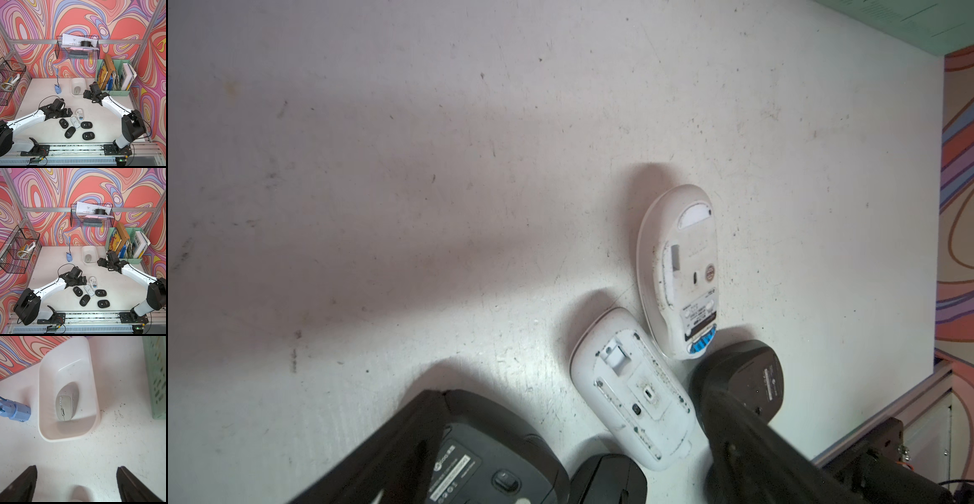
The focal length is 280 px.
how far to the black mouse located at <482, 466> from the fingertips 2.9 inches
